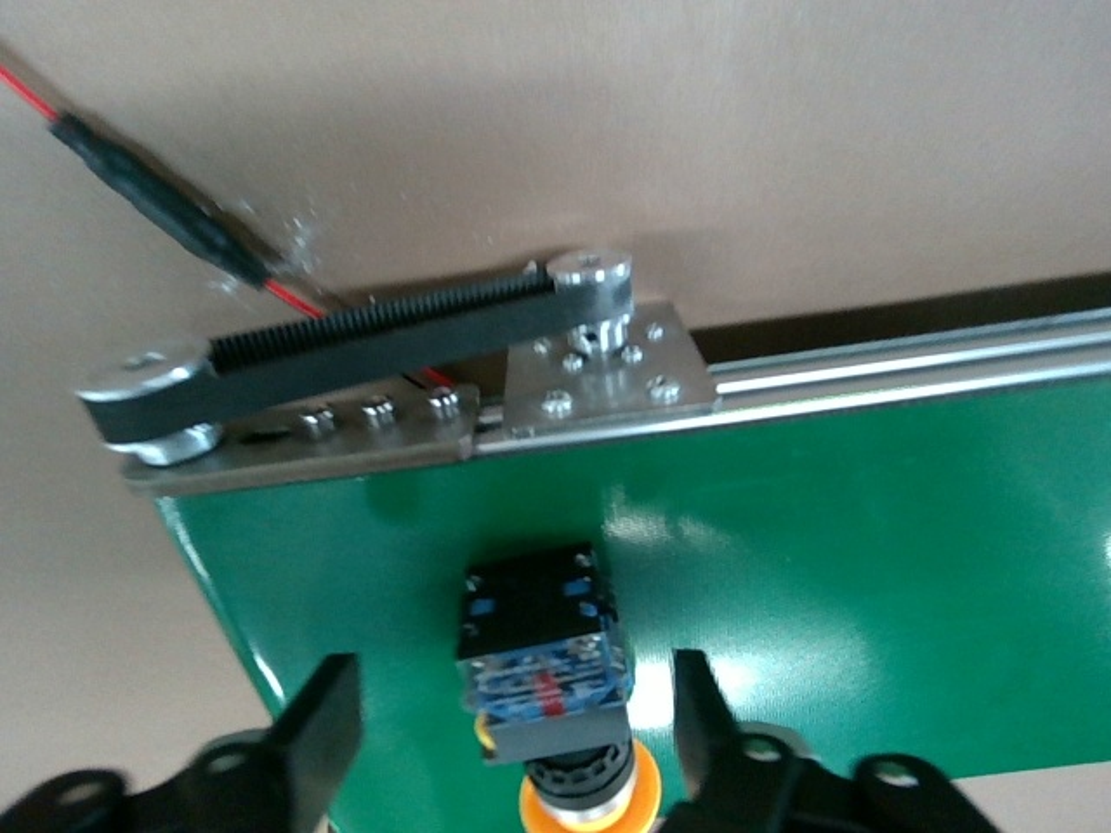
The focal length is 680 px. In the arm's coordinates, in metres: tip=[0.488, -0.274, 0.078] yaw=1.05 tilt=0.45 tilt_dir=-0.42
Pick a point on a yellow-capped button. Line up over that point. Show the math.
Yellow-capped button: pixel (544, 667)
Where the gripper would land: (518, 678)
Gap right in the image ≈ 0.007 m
Gap up in the image ≈ 0.019 m
Image right, in the arm's axes = (cos(yaw), sin(yaw)) = (cos(1.05), sin(1.05)) = (0.498, 0.867)
Image up, in the arm's axes = (-sin(yaw), cos(yaw)) = (-0.867, 0.498)
Move = gap right · image right + gap up · image up = 0.007 · (0.498, 0.867) + 0.019 · (-0.867, 0.498) = (-0.013, 0.016) m
Target = tip + move = (0.488, -0.274) + (-0.013, 0.016) = (0.475, -0.258) m
Length of the move = √((-0.013)² + 0.016²) = 0.021 m
Lined up before moving (within 0.02 m)? 0.021 ≥ 0.02, so no
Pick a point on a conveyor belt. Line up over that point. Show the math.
Conveyor belt: pixel (834, 521)
Where the gripper would land: (518, 678)
Gap right in the image ≈ 0.078 m
Gap up in the image ≈ 0.033 m
Image right, in the arm's axes = (cos(yaw), sin(yaw)) = (cos(1.05), sin(1.05)) = (0.498, 0.867)
Image up, in the arm's axes = (-sin(yaw), cos(yaw)) = (-0.867, 0.498)
Move = gap right · image right + gap up · image up = 0.078 · (0.498, 0.867) + 0.033 · (-0.867, 0.498) = (0.010, 0.084) m
Target = tip + move = (0.488, -0.274) + (0.010, 0.084) = (0.498, -0.190) m
Length of the move = √(0.010² + 0.084²) = 0.085 m
Lined up before moving (within 0.02 m)? 0.085 ≥ 0.02, so no
